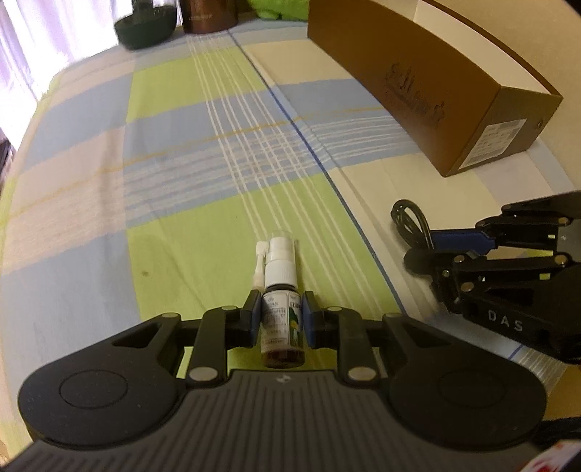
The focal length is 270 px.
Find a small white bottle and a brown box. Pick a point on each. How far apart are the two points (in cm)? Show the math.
Small white bottle: pixel (281, 338), depth ≈ 12.9 cm
Brown box: pixel (471, 102), depth ≈ 16.7 cm
Gap in the image plane ≈ 22.6 cm
Depth gap = 16.7 - 12.9 = 3.8 cm
Straight-line distance = √(gap in the image plane² + depth gap²) = √(22.6² + 3.8²) = 22.9 cm
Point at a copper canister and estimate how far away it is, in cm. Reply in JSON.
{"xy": [202, 17], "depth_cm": 35.6}
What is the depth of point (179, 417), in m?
0.044
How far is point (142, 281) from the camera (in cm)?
17.7
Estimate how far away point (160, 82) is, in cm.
30.0
